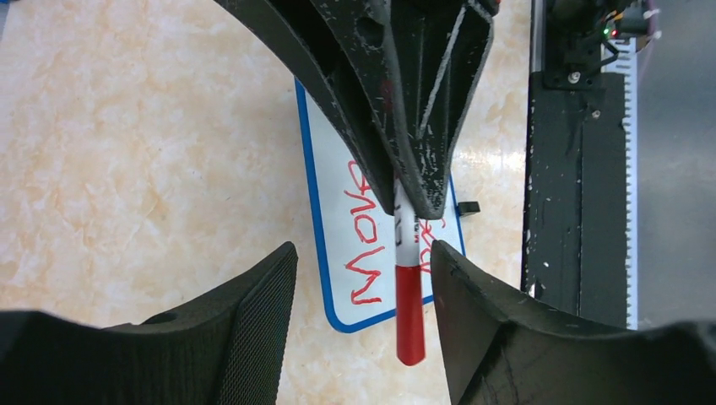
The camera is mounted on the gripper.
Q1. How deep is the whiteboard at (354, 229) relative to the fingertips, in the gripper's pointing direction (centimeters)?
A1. The whiteboard at (354, 229): 8.7cm.

